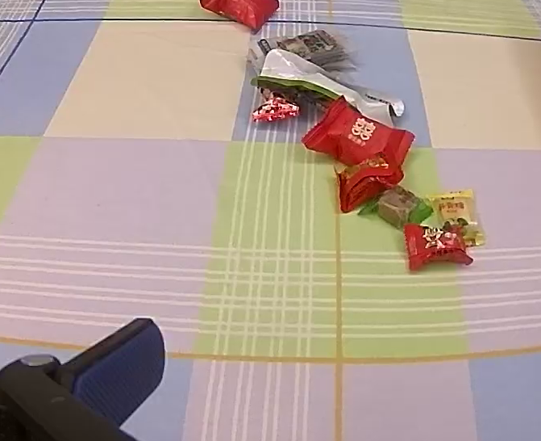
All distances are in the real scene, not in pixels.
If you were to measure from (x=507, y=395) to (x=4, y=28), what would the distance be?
1.791 ft

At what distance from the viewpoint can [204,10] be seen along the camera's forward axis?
0.561m

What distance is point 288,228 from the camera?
0.379 meters

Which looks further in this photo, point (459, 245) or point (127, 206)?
point (127, 206)

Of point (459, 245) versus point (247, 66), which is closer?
point (459, 245)

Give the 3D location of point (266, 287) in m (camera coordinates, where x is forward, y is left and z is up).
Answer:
(0.349, 0.003, -0.038)

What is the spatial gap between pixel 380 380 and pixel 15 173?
0.288 m

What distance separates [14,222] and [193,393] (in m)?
0.174

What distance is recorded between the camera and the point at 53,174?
0.411m

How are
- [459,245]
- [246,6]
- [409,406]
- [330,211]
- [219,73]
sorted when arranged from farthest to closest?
[246,6] > [219,73] > [330,211] > [459,245] > [409,406]

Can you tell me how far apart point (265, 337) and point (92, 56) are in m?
0.319

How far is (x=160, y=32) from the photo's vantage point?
1.754ft

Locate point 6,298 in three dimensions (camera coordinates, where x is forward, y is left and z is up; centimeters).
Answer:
(33.9, 16.1, -4.8)

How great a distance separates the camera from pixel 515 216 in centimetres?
38.4

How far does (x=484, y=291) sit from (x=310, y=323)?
4.24 inches

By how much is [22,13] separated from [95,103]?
19.7cm

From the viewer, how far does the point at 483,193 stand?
40.0 cm

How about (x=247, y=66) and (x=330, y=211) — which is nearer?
(x=330, y=211)

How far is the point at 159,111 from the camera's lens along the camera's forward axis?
1.502ft

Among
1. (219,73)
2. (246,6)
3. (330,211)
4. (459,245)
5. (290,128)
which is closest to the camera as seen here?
(459,245)

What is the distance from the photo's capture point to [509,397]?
0.295 m

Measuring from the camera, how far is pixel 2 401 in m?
0.088

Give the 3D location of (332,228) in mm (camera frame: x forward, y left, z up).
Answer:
(379, -39, -5)
